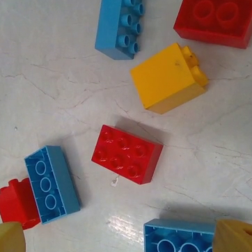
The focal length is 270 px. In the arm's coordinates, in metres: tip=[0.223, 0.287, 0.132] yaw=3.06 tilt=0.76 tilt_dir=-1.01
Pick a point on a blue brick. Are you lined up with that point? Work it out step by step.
Blue brick: pixel (186, 250)
Spot straight below the gripper: (200, 199)
Offset right in the image ~ -0.006 m
Offset up in the image ~ -0.032 m
Image right, in the arm's axes = (cos(yaw), sin(yaw)) = (cos(3.06), sin(3.06)) = (-0.997, 0.082)
Image up, in the arm's axes = (-sin(yaw), cos(yaw)) = (-0.082, -0.997)
Move = offset right * image right + offset up * image up = -0.006 * (-0.997, 0.082) + (-0.032) * (-0.082, -0.997) = (0.009, 0.031) m
Goal = tip + move = (0.223, 0.287) + (0.009, 0.031) = (0.232, 0.318) m
Distance to move = sqrt(0.009**2 + 0.031**2) = 0.032 m
Lined up (within 0.02 m)? 0.032 >= 0.02, so no
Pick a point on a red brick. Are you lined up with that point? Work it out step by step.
Red brick: pixel (127, 153)
Spot straight below the gripper: (200, 199)
Offset right in the image ~ -0.049 m
Offset up in the image ~ 0.034 m
Image right, in the arm's axes = (cos(yaw), sin(yaw)) = (cos(3.06), sin(3.06)) = (-0.997, 0.082)
Image up, in the arm's axes = (-sin(yaw), cos(yaw)) = (-0.082, -0.997)
Move = offset right * image right + offset up * image up = -0.049 * (-0.997, 0.082) + 0.034 * (-0.082, -0.997) = (0.046, -0.038) m
Goal = tip + move = (0.223, 0.287) + (0.046, -0.038) = (0.269, 0.249) m
Distance to move = sqrt(0.046**2 + (-0.038)**2) = 0.060 m
Lined up (within 0.02 m)? 0.060 >= 0.02, so no
